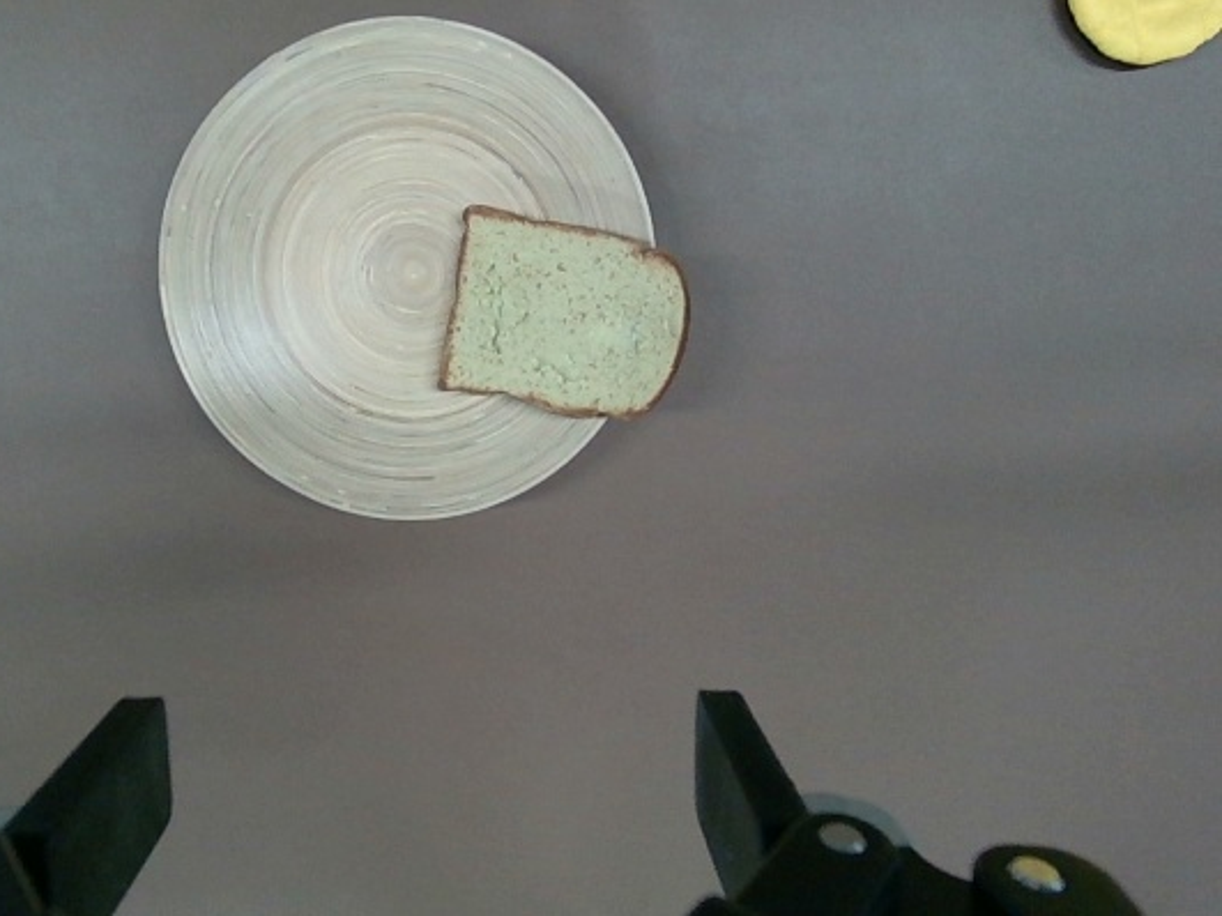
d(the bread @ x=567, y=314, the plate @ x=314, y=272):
16 cm
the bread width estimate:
14 cm
